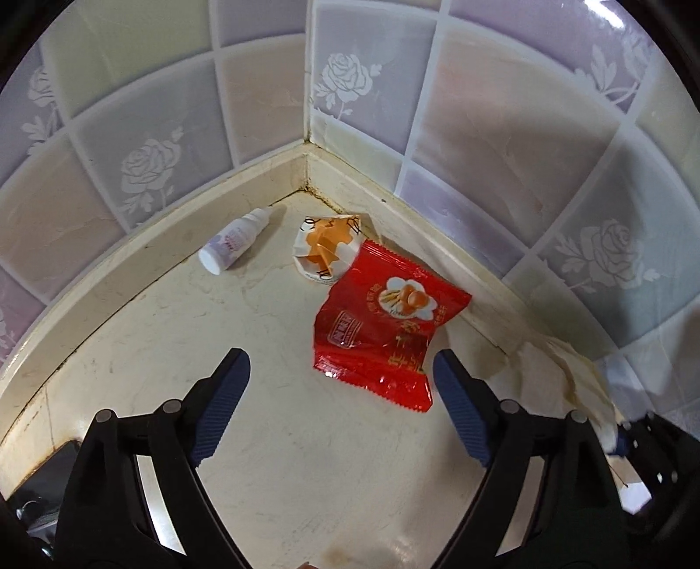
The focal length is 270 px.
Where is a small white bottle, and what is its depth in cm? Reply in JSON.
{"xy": [234, 243], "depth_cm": 17.3}
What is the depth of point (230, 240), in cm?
17.1
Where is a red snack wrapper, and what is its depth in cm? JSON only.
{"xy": [381, 333], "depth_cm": 15.2}
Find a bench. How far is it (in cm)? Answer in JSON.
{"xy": [153, 350], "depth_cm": 14.9}
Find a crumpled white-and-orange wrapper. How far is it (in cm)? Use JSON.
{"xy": [326, 250], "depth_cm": 18.1}
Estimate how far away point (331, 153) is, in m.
0.205
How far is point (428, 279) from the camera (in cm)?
16.9
